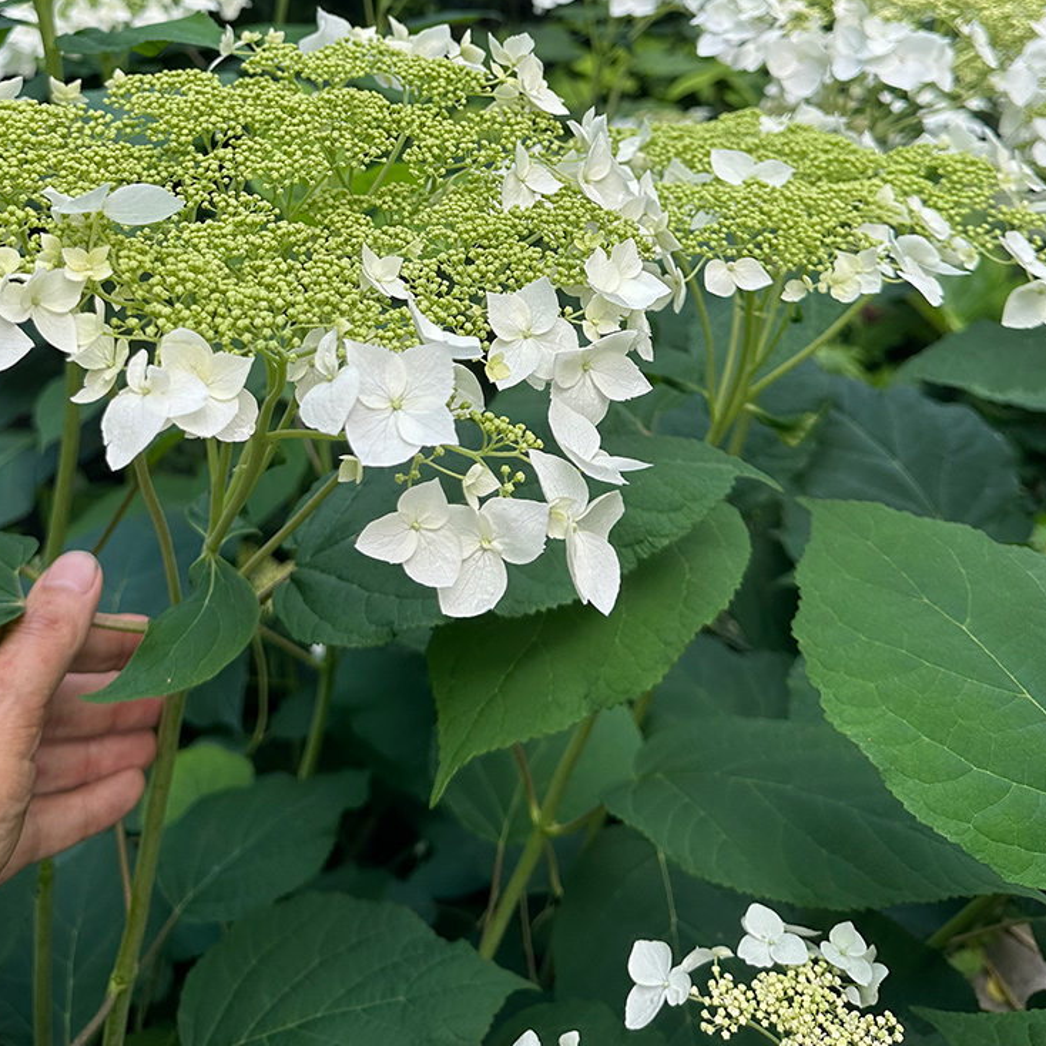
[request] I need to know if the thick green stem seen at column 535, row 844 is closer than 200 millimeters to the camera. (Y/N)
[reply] N
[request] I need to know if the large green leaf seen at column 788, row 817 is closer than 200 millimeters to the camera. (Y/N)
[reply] N
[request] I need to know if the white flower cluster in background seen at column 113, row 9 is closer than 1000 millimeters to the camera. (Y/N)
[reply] Y
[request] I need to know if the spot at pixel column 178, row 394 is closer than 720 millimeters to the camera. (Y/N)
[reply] Y
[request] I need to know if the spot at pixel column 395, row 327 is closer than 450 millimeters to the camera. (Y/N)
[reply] Y
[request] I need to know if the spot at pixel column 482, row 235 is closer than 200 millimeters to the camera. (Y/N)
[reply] N
